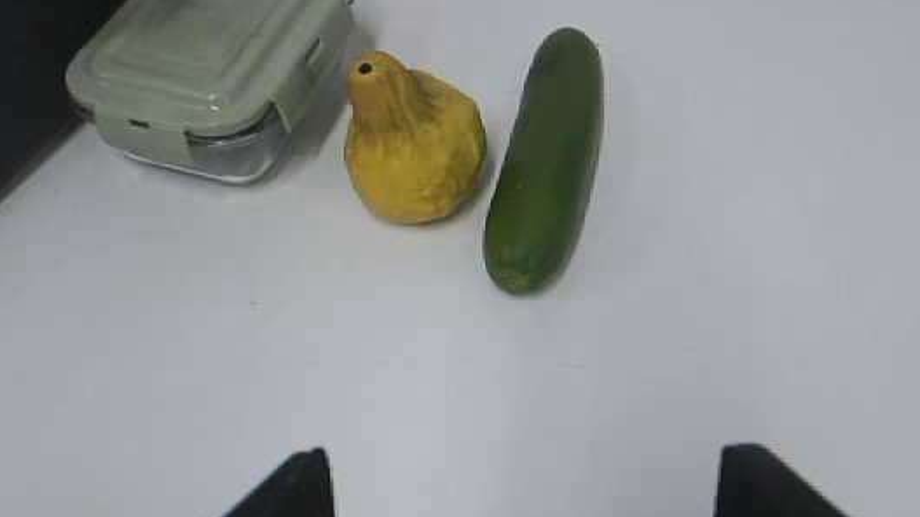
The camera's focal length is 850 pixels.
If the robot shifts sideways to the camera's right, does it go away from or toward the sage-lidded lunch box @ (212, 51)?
away from

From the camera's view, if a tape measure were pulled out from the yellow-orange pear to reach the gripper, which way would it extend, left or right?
right

